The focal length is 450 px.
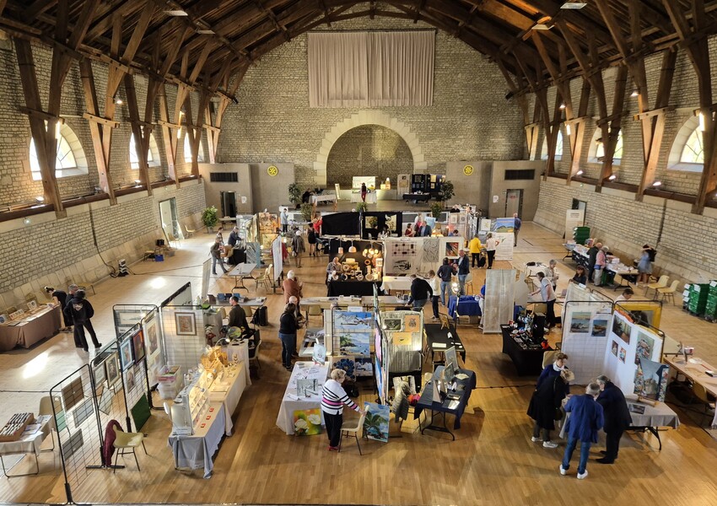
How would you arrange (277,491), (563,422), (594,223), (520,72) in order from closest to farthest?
(277,491) → (563,422) → (594,223) → (520,72)

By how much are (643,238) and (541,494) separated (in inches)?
461

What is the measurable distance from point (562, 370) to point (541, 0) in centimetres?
1258

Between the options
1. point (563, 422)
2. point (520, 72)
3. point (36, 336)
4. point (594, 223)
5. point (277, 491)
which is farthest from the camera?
point (520, 72)

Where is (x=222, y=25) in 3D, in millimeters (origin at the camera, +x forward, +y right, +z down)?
(16453, -4928, -8223)

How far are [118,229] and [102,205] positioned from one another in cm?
119

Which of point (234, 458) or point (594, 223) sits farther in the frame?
point (594, 223)

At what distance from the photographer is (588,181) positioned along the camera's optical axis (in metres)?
17.7

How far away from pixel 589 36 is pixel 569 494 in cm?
1440

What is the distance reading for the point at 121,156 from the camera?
52.4 ft

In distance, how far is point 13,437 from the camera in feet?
18.1

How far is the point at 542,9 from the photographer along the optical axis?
13.9m

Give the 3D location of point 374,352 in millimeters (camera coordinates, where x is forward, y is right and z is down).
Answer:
(8062, 277, 1772)

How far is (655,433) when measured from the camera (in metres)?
5.91

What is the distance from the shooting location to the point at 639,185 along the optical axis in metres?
14.3

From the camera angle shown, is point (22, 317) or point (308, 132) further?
point (308, 132)

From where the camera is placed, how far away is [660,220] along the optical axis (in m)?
13.3

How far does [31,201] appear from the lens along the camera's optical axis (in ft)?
38.1

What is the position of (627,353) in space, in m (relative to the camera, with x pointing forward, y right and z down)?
(6.53, 3.86, 1.45)

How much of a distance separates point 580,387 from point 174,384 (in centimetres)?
647

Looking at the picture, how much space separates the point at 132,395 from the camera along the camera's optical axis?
6559 mm

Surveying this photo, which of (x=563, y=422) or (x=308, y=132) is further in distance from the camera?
(x=308, y=132)

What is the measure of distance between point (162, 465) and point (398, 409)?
3.11 m
